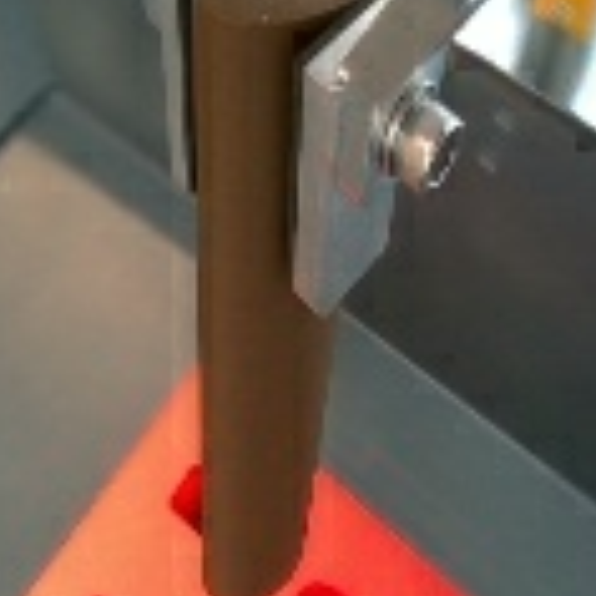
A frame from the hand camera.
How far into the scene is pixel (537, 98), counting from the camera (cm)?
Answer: ~40.5 centimeters
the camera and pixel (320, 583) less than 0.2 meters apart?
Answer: no
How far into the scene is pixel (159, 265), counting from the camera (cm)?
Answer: ~52.1 centimeters
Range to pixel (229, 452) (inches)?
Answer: ~7.4 inches
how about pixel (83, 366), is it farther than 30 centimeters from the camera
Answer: yes
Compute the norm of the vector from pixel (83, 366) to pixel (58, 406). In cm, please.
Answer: ~2.5 centimeters
